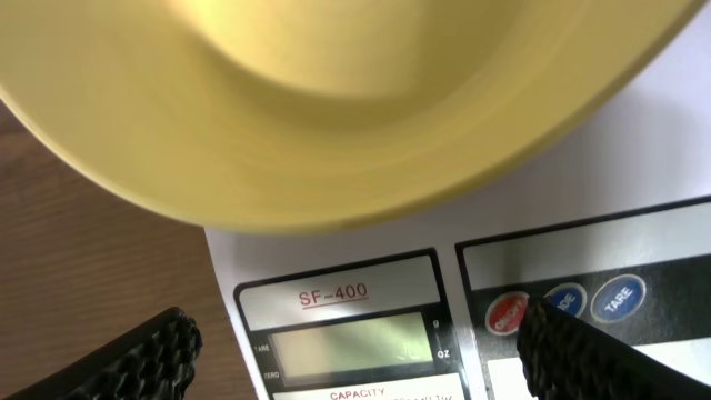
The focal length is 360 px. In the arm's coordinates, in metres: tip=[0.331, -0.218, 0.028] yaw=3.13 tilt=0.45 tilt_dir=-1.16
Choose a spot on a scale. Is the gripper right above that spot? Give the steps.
Scale: at (376, 309)
Spot straight below the gripper: (366, 307)
Gap right in the image ≈ 0.003 m
Gap up in the image ≈ 0.000 m
Image right, in the arm's axes = (cos(yaw), sin(yaw)) = (cos(3.13), sin(3.13)) = (-1.000, 0.012)
Image up, in the arm's axes = (-sin(yaw), cos(yaw)) = (-0.012, -1.000)
Move = gap right · image right + gap up · image up = 0.003 · (-1.000, 0.012) + 0.000 · (-0.012, -1.000) = (-0.003, 0.000) m
New position = tip + move = (0.331, -0.218) + (-0.003, 0.000) = (0.328, -0.218) m
Distance to move = √((-0.003)² + 0.000²) = 0.003 m
Lined up (within 0.02 m)? 0.003 < 0.02, so yes
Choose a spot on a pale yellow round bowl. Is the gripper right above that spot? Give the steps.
Pale yellow round bowl: at (274, 116)
Spot straight below the gripper: (366, 307)
Gap right in the image ≈ -0.019 m
Gap up in the image ≈ 0.055 m
Image right, in the arm's axes = (cos(yaw), sin(yaw)) = (cos(3.13), sin(3.13)) = (-1.000, 0.012)
Image up, in the arm's axes = (-sin(yaw), cos(yaw)) = (-0.012, -1.000)
Move = gap right · image right + gap up · image up = -0.019 · (-1.000, 0.012) + 0.055 · (-0.012, -1.000) = (0.018, -0.055) m
New position = tip + move = (0.331, -0.218) + (0.018, -0.055) = (0.349, -0.273) m
Distance to move = √(0.018² + (-0.055)²) = 0.058 m
Lined up (within 0.02 m)? 0.058 ≥ 0.02, so no
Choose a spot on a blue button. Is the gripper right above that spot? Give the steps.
Blue button: at (618, 299)
Spot straight below the gripper: (366, 307)
Gap right in the image ≈ 0.070 m
Gap up in the image ≈ 0.008 m
Image right, in the arm's axes = (cos(yaw), sin(yaw)) = (cos(3.13), sin(3.13)) = (-1.000, 0.012)
Image up, in the arm's axes = (-sin(yaw), cos(yaw)) = (-0.012, -1.000)
Move = gap right · image right + gap up · image up = 0.070 · (-1.000, 0.012) + 0.008 · (-0.012, -1.000) = (-0.070, -0.007) m
New position = tip + move = (0.331, -0.218) + (-0.070, -0.007) = (0.261, -0.225) m
Distance to move = √((-0.070)² + (-0.007)²) = 0.070 m
Lined up (within 0.02 m)? 0.070 ≥ 0.02, so no
